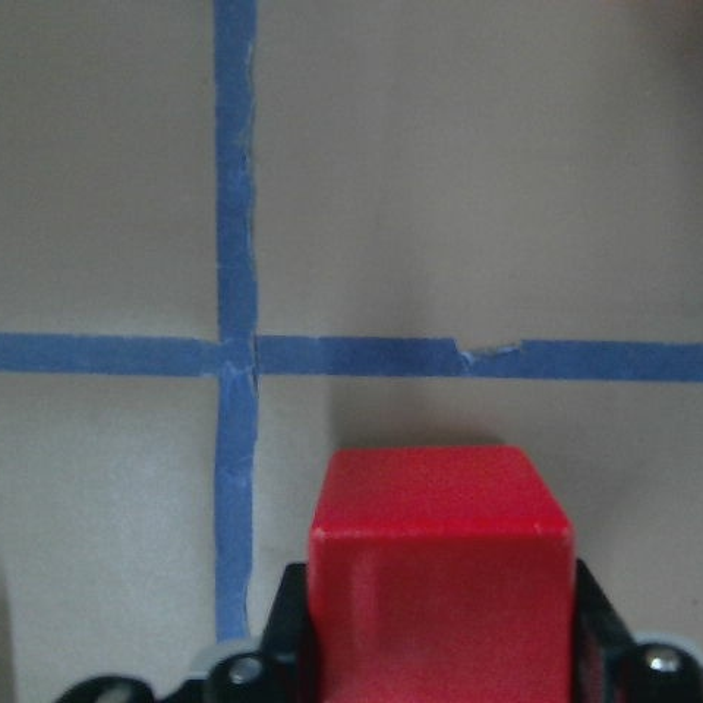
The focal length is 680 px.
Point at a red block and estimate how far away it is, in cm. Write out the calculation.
Location: (443, 548)
Edges: (309, 574), (573, 574)
Apparent size = 573 − 309 = 264 px
Actual size ≈ 4.8 cm
Distance from the camera = focal length × actual size ÷ apparent size = 680 × 4.8 ÷ 264 = 12.4 cm
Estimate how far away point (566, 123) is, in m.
0.161
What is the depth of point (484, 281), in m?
0.167
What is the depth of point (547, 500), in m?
0.134
